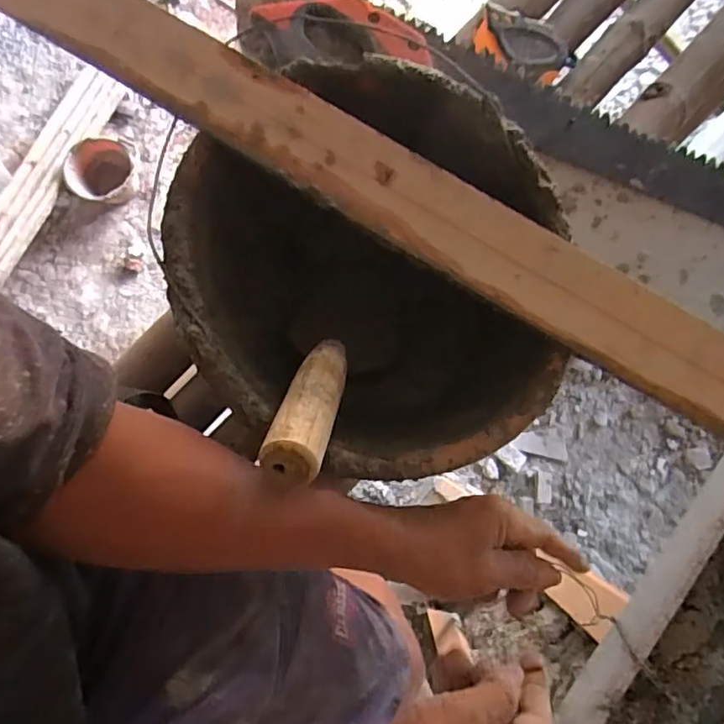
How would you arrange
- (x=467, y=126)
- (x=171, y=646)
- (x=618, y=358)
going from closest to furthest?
(x=618, y=358)
(x=467, y=126)
(x=171, y=646)

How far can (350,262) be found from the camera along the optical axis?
50.4 cm

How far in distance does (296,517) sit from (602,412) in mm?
2139

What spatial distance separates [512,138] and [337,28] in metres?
0.223

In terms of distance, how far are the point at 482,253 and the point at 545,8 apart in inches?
19.45

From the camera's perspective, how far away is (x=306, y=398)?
33.1cm

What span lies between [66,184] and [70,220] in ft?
0.493

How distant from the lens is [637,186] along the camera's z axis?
501 mm

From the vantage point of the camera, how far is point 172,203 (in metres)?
0.362

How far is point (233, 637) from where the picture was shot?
0.424 metres

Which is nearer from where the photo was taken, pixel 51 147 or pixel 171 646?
pixel 171 646

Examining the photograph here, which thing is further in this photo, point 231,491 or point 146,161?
point 146,161

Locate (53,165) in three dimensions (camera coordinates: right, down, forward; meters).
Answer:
(-1.263, -0.812, 2.304)

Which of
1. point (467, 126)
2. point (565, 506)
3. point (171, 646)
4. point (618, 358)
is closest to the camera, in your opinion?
point (618, 358)

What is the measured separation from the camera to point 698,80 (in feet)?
1.940

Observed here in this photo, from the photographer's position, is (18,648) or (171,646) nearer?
(18,648)

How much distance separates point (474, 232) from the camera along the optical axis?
34.8 cm

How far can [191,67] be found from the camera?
37.1 centimetres

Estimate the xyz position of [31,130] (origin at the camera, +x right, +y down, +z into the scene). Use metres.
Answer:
(-1.418, -1.002, 2.408)

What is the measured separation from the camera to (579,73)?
1.959 feet

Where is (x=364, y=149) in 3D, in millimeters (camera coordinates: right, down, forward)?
(2, -141, 359)

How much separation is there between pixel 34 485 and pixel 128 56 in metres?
0.279

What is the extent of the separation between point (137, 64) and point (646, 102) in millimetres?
530
